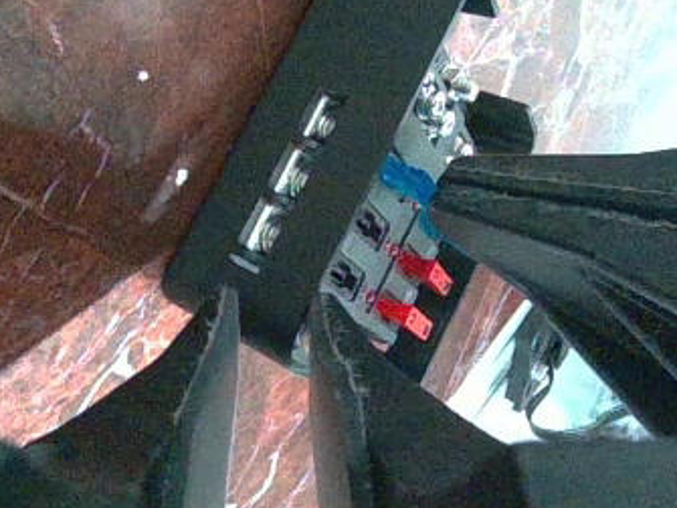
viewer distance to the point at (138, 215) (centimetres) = 14.6
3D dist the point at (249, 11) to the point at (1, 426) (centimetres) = 8.9
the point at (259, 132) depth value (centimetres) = 16.1
